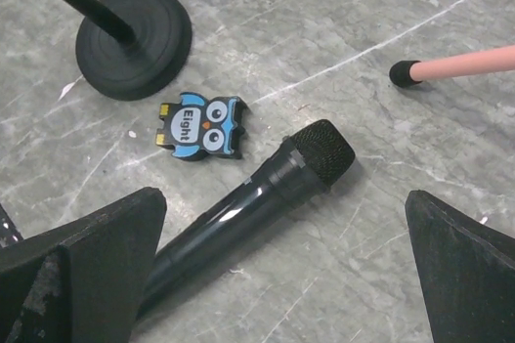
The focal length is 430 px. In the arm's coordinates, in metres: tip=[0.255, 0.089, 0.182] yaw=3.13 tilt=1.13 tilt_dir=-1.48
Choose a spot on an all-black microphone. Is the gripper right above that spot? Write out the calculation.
All-black microphone: pixel (297, 175)
Going straight down, the gripper lands at: (340, 228)
Offset right in the image ≈ -0.022 m
Offset up in the image ≈ 0.033 m
Image right, in the arm's axes = (cos(yaw), sin(yaw)) = (cos(3.13), sin(3.13)) = (-1.000, 0.012)
Image up, in the arm's axes = (-sin(yaw), cos(yaw)) = (-0.012, -1.000)
Move = offset right × image right + offset up × image up = -0.022 × (-1.000, 0.012) + 0.033 × (-0.012, -1.000) = (0.022, -0.033) m
Goal = tip + move = (0.255, 0.089) + (0.022, -0.033) = (0.277, 0.056) m
Length of the move = √(0.022² + (-0.033)²) = 0.040 m
Lined up (within 0.02 m)? 0.040 ≥ 0.02, so no
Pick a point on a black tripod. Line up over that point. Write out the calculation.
Black tripod: pixel (133, 45)
Going straight down, the gripper lands at: (340, 228)
Offset right in the image ≈ -0.176 m
Offset up in the image ≈ 0.158 m
Image right, in the arm's axes = (cos(yaw), sin(yaw)) = (cos(3.13), sin(3.13)) = (-1.000, 0.012)
Image up, in the arm's axes = (-sin(yaw), cos(yaw)) = (-0.012, -1.000)
Move = offset right × image right + offset up × image up = -0.176 × (-1.000, 0.012) + 0.158 × (-0.012, -1.000) = (0.174, -0.160) m
Goal = tip + move = (0.255, 0.089) + (0.174, -0.160) = (0.429, -0.071) m
Length of the move = √(0.174² + (-0.160)²) = 0.236 m
Already lined up (within 0.02 m)? 0.236 ≥ 0.02, so no
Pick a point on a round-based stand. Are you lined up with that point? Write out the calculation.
Round-based stand: pixel (127, 70)
Going straight down, the gripper lands at: (340, 228)
Offset right in the image ≈ -0.181 m
Offset up in the image ≈ 0.136 m
Image right, in the arm's axes = (cos(yaw), sin(yaw)) = (cos(3.13), sin(3.13)) = (-1.000, 0.012)
Image up, in the arm's axes = (-sin(yaw), cos(yaw)) = (-0.012, -1.000)
Move = offset right × image right + offset up × image up = -0.181 × (-1.000, 0.012) + 0.136 × (-0.012, -1.000) = (0.179, -0.138) m
Goal = tip + move = (0.255, 0.089) + (0.179, -0.138) = (0.434, -0.049) m
Length of the move = √(0.179² + (-0.138)²) = 0.226 m
Lined up (within 0.02 m)? 0.226 ≥ 0.02, so no
